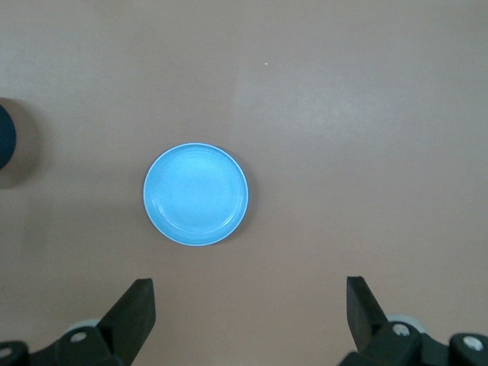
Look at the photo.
Q: Could you tell me the width of the blue plate?
A: 198 millimeters.
